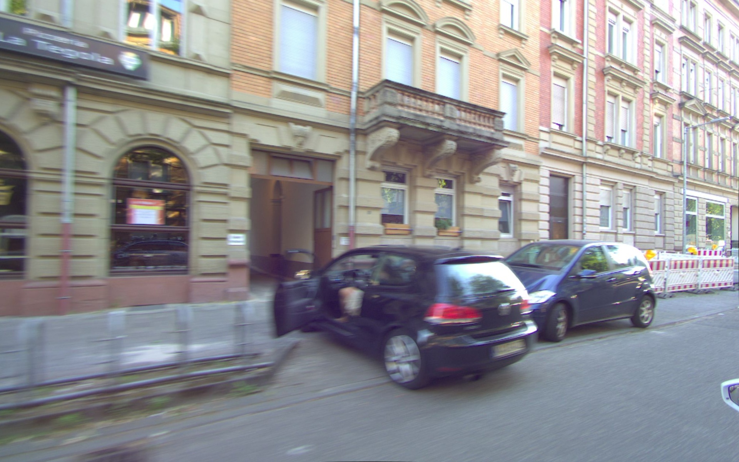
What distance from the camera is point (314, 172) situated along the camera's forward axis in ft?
32.8

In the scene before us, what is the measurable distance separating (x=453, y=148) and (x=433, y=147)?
5.12 ft

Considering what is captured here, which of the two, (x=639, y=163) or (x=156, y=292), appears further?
(x=639, y=163)

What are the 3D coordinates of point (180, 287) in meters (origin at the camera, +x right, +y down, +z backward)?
(-4.12, 1.10, -8.16)

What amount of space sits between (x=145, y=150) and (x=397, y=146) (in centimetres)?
616

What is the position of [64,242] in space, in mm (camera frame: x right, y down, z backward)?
(-5600, 158, -6905)

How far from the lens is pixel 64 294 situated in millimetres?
6912

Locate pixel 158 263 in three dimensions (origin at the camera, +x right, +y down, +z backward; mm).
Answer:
(-5093, 686, -9044)

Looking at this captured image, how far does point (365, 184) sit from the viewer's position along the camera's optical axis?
1017cm

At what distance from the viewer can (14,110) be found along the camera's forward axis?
6637 mm

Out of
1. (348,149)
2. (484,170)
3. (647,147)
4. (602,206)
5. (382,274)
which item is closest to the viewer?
(382,274)

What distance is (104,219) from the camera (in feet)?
24.8

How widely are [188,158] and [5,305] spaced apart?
4.01m

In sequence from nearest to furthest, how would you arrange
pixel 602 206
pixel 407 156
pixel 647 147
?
pixel 407 156 → pixel 602 206 → pixel 647 147

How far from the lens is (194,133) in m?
8.09

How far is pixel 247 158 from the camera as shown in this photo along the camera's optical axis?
8.66 metres

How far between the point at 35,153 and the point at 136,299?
3.09 metres

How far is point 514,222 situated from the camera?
13748mm

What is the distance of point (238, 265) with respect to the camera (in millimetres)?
8504

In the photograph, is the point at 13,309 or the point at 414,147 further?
the point at 414,147

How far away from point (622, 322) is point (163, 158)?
11302 mm

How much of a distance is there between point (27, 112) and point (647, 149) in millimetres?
23112
